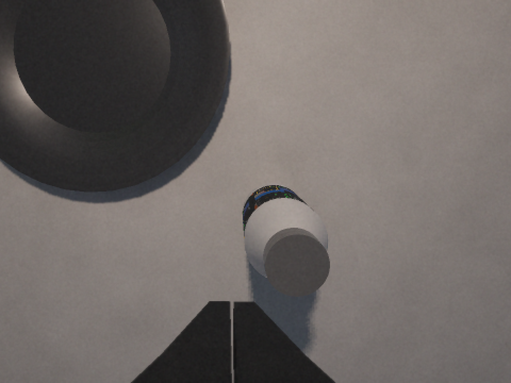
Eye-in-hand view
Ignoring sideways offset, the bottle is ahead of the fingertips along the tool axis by 2.1 in.
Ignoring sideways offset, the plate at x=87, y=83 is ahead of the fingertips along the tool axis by 6.9 in.
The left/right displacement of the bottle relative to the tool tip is 1.0 in right.
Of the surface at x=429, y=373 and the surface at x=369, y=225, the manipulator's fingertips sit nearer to the surface at x=369, y=225.
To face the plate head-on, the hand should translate 4.3 in left and 4.1 in up.
